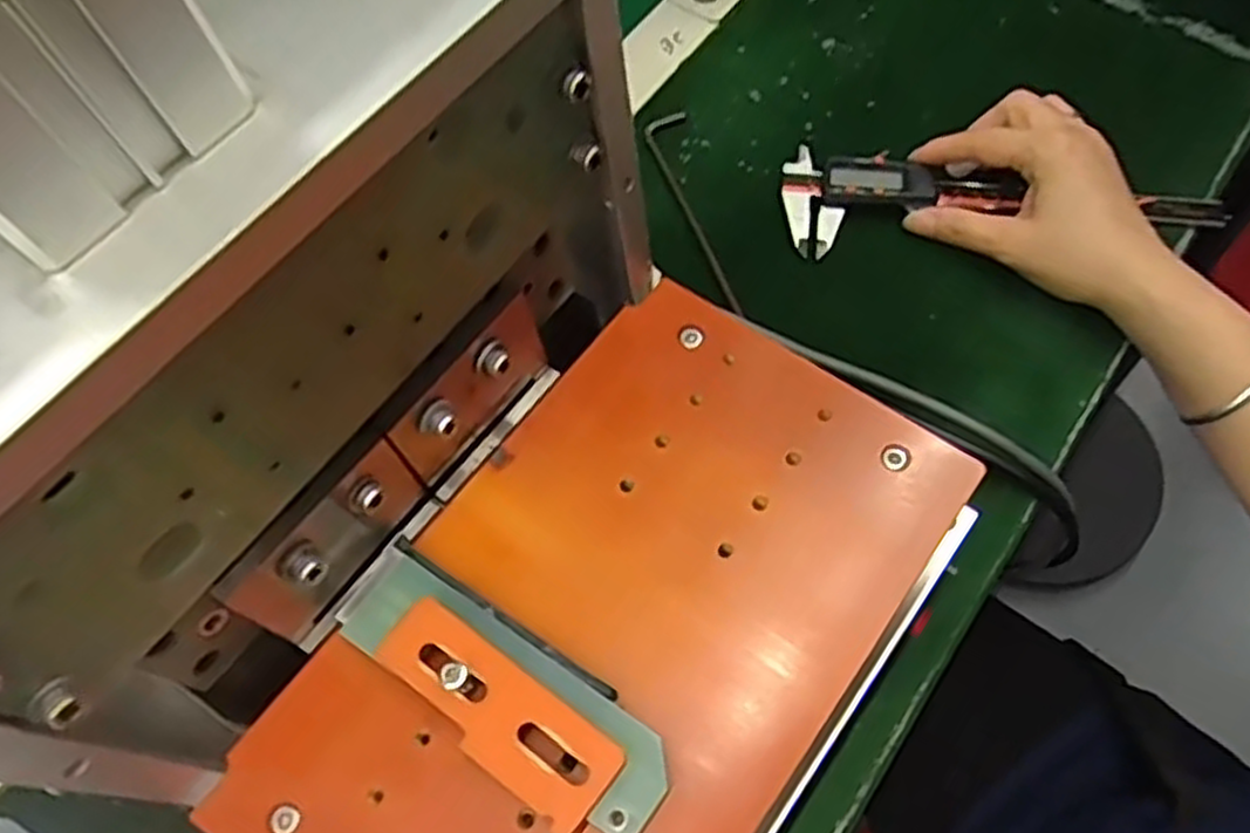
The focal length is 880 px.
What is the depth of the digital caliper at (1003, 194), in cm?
46.5
